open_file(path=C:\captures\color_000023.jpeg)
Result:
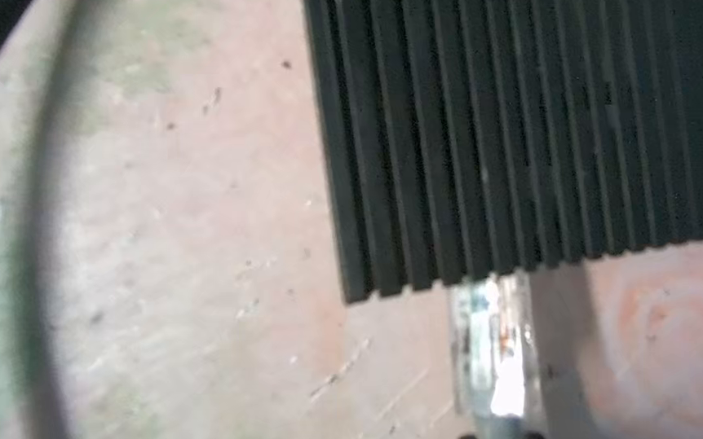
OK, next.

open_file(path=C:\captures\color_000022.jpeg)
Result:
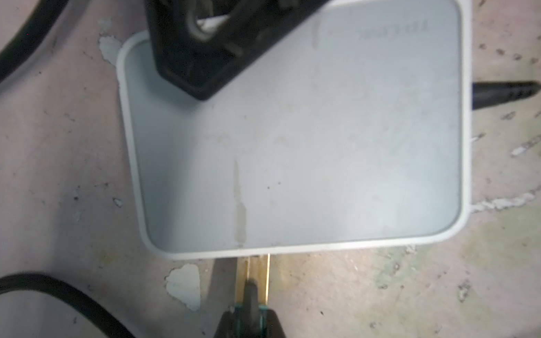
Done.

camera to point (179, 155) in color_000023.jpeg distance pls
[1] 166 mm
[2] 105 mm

[2] 105 mm

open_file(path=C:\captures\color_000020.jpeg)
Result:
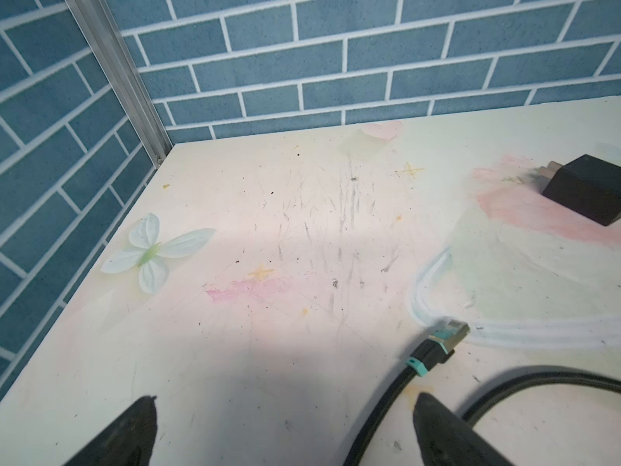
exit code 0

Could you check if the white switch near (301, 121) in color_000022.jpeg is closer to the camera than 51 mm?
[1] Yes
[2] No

[2] No

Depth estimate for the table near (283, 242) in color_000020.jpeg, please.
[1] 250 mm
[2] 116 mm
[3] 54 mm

[1] 250 mm

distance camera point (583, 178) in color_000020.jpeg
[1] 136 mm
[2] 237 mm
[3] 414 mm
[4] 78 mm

[2] 237 mm

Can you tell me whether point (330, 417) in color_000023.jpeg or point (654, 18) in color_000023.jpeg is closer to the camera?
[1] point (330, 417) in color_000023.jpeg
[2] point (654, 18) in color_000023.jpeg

[2] point (654, 18) in color_000023.jpeg

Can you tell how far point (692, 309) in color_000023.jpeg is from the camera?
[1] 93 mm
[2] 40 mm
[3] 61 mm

[1] 93 mm

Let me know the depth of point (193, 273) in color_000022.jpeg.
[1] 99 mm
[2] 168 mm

[1] 99 mm

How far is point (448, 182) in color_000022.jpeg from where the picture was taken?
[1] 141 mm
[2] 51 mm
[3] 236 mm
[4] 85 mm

[4] 85 mm

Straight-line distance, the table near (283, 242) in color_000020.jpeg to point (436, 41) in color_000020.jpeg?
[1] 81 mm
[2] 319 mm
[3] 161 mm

[2] 319 mm

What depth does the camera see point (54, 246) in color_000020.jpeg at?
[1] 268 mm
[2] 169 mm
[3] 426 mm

[1] 268 mm

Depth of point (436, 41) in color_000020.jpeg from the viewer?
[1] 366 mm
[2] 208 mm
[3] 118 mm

[1] 366 mm

